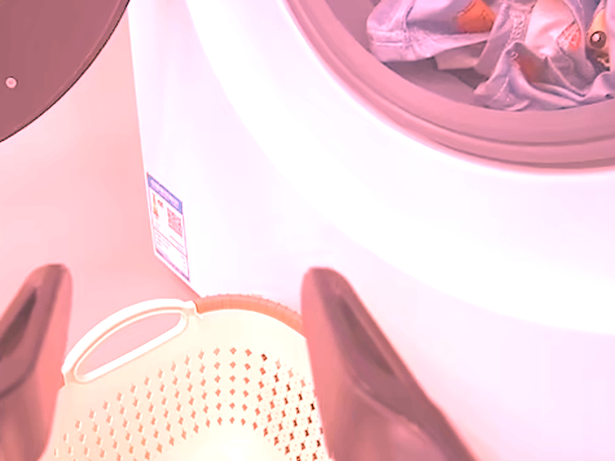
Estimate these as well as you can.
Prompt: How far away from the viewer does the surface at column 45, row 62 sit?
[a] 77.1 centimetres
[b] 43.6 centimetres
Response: b

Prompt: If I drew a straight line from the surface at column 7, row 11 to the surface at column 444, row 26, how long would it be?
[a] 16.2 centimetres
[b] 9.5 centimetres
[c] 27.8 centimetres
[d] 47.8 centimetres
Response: c

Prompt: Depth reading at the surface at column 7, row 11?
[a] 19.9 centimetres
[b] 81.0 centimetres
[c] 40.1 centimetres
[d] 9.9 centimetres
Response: c

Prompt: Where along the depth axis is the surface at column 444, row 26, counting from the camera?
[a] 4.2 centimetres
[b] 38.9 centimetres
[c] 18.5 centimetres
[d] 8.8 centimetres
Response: b

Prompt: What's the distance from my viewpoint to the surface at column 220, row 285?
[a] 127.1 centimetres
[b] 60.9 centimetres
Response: b

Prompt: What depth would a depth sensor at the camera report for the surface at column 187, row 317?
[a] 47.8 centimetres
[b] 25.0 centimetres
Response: a

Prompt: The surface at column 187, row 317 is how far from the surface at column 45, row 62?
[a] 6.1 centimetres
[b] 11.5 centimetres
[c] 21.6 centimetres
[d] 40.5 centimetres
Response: c

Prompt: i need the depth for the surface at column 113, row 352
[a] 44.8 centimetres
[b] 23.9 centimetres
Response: a

